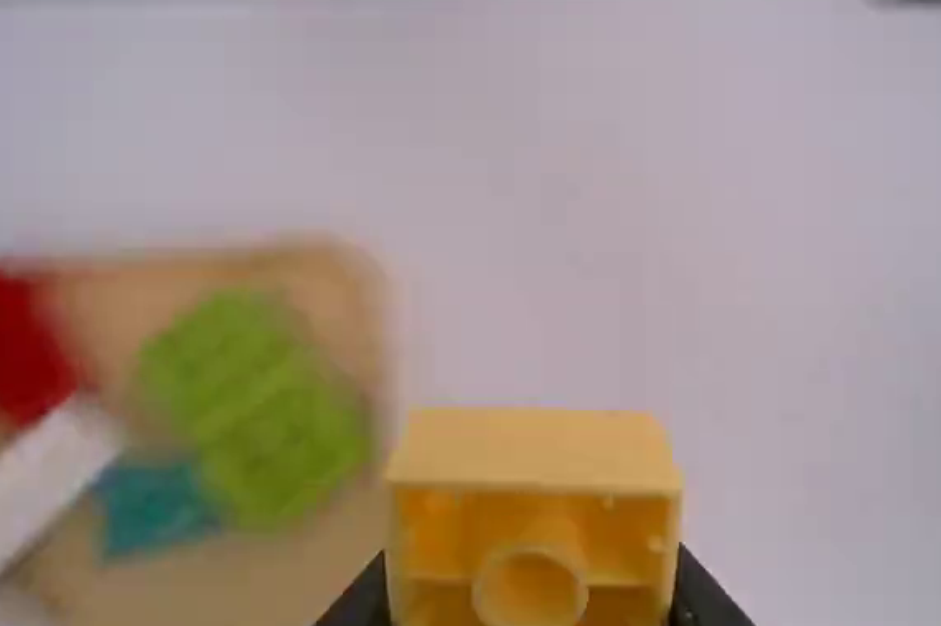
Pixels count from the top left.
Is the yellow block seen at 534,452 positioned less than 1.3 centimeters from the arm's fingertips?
nope

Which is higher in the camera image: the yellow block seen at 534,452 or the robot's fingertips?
the yellow block seen at 534,452

